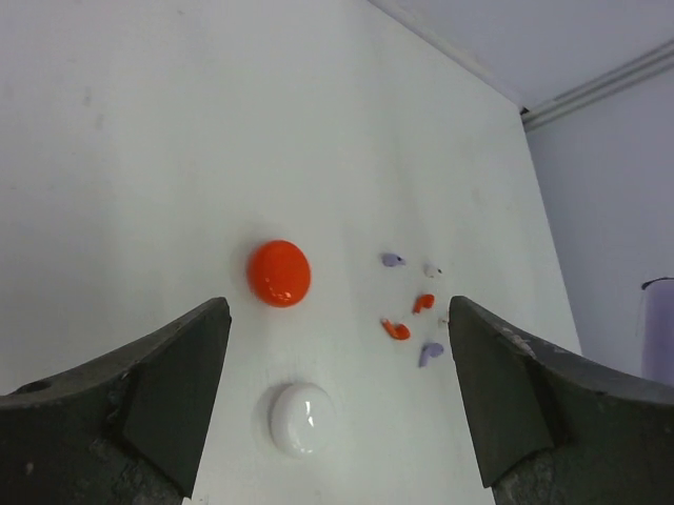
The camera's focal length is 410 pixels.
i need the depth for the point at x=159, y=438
9.0 centimeters

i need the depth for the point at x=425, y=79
56.5 centimeters

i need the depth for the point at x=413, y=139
50.1 centimeters

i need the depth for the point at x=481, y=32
60.9 centimeters

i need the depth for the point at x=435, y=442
38.8 centimeters

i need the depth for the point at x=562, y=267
82.1 centimeters

